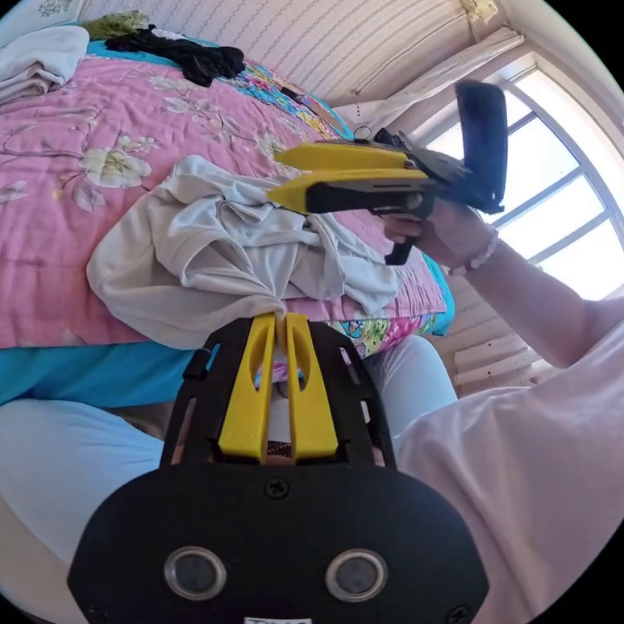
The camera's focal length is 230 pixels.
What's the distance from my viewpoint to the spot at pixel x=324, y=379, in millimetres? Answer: 84 mm
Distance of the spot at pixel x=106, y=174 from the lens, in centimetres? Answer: 16.6 cm
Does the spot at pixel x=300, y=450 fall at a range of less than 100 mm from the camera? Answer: yes
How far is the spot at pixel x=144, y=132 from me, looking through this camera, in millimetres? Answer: 216 mm
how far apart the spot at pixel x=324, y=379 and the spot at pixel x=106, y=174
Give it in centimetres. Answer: 32.1 cm
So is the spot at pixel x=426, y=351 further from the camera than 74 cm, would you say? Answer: no
